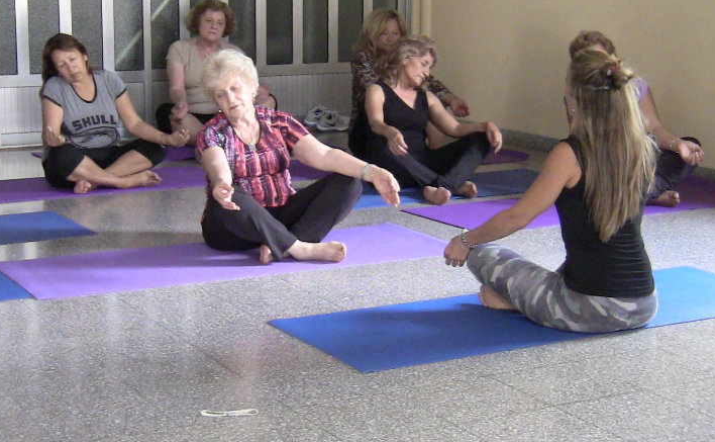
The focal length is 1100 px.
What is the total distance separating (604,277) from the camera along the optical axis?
330cm

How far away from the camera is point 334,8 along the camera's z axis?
8.33 m

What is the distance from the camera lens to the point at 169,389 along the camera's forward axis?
2.92 metres

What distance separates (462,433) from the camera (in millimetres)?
2663

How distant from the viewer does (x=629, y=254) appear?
329cm

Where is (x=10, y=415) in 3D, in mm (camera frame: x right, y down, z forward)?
(-862, 482, 2734)

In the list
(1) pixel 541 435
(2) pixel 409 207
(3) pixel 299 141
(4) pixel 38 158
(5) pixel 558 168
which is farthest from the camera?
(4) pixel 38 158

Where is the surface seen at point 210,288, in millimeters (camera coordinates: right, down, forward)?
(-524, 241, 3924)

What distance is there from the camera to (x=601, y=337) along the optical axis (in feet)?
11.2

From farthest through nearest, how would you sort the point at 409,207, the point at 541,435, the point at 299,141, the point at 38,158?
the point at 38,158 > the point at 409,207 > the point at 299,141 > the point at 541,435

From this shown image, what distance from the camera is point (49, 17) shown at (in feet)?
23.8

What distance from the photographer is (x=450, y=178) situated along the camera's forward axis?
568 cm

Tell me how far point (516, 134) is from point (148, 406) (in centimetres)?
523

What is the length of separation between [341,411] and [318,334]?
623 mm

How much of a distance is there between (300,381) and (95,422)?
576 millimetres

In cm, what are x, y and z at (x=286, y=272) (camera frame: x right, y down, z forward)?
(-27, 19, 415)

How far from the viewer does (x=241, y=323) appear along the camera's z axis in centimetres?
352

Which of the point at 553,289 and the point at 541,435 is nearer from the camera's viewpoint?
the point at 541,435

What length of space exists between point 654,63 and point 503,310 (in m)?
3.35

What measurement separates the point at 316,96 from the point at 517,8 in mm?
1765

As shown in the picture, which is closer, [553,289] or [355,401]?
[355,401]

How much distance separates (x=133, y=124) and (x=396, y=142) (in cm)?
138

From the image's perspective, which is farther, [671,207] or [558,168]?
[671,207]
